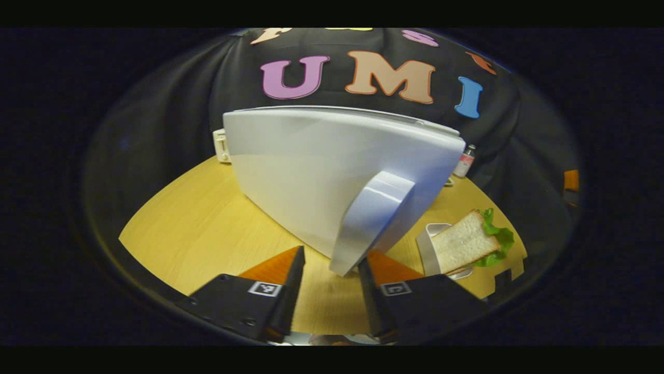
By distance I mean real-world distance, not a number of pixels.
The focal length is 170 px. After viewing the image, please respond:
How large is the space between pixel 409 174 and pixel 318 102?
2.081ft

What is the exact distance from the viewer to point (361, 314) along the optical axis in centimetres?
16.3

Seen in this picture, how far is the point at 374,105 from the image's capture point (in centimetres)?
55.7

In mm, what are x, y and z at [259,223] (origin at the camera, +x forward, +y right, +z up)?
(294, -143, -75)

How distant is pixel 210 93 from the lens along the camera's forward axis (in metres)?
0.51

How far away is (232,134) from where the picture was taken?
21.5cm

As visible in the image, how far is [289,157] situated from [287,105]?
60.7 cm

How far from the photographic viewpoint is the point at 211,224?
26.7 cm

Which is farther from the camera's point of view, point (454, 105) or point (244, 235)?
point (454, 105)

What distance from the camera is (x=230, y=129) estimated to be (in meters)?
0.21

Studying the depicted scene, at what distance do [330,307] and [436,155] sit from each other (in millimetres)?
233

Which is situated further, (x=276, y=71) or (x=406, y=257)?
(x=276, y=71)

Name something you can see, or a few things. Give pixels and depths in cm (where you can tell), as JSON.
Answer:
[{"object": "door handle", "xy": [371, 221]}, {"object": "microwave door", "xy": [332, 171]}, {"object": "white socket", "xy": [221, 146], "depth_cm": 48.4}]

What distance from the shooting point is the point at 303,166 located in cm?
14.2

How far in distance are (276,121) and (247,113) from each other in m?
0.07

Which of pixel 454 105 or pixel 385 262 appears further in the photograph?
pixel 454 105

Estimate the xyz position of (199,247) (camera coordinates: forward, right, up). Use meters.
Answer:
(0.210, -0.242, -0.119)

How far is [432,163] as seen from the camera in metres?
0.07
